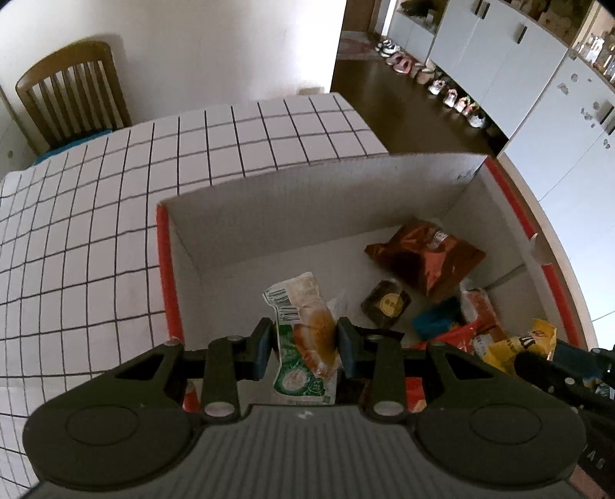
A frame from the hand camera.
Find the depth of point (363,245). Measure in inches. Tell me briefly. Roughly 11.2 in from the viewpoint.
distance camera point (95,365)
Measure in inches. Tell me briefly. About 8.2 in from the camera.
camera to point (202,203) distance pls
Measure in inches. Tell me briefly. Maybe 7.1 in.
Need depth of point (68,347) from the camera. Measure in inches. Tell me briefly. Point (68,347) sits about 8.2 in away.
Point (128,177) is how far from point (363,245)? Measure in inches. Tell me briefly. roughly 11.4 in
Depth estimate for point (158,218), please. Measure in inches. Tell me briefly. It's about 6.3 in away.
what depth is point (231,92) at
Measure in inches. Tell me briefly. Its depth is about 37.6 in.
